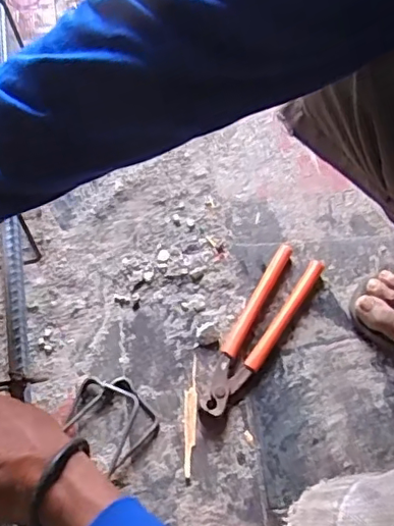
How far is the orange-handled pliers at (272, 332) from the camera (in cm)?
64.3
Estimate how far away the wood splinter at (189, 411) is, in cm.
61.6
